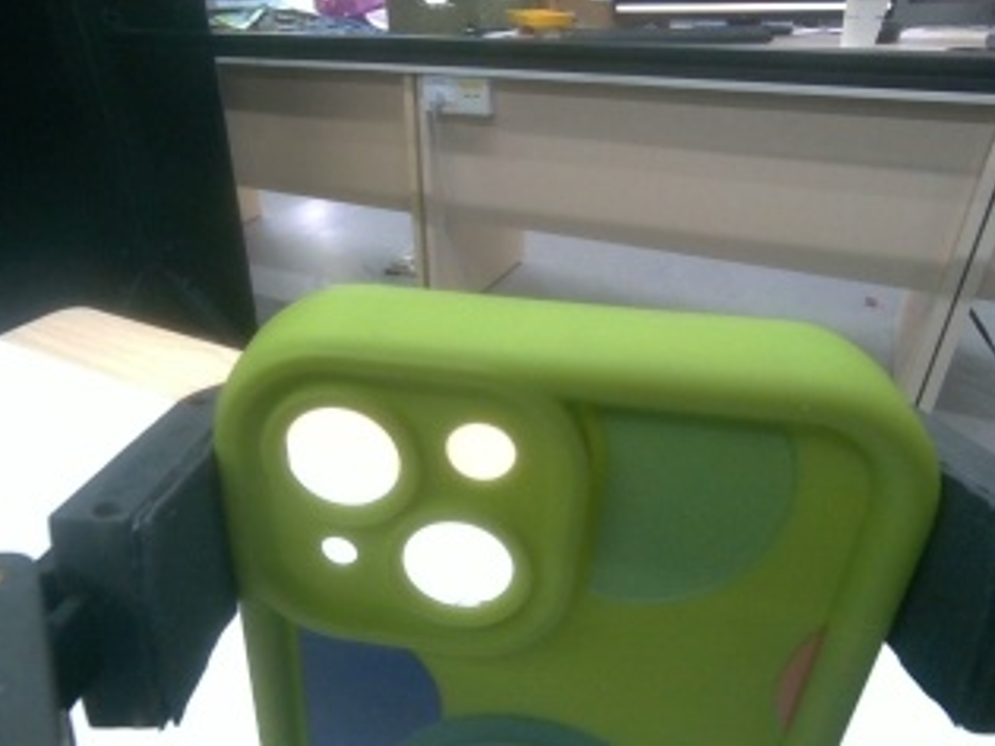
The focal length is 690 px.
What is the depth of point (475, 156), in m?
1.66
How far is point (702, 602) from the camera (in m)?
0.08
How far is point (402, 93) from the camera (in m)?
1.65
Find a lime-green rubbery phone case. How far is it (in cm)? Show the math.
Pixel: (579, 507)
Edge pixels: (229, 515), (933, 515)
Apparent size = 933 - 229 = 704 px
Physical size ~ 7.8 cm
Distance = focal length * physical size / apparent size = 690 * 7.8 / 704 = 7.6 cm
